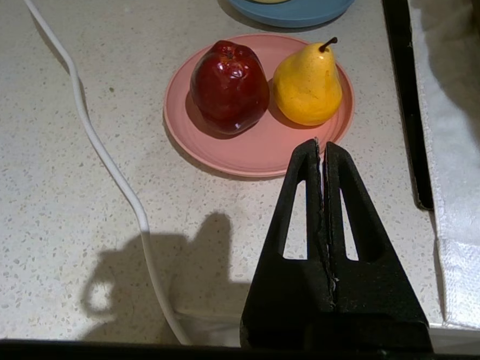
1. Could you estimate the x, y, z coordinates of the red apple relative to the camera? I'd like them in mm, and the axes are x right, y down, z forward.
[-42, -67, 288]
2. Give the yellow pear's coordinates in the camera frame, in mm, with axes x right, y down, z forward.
[23, -77, 315]
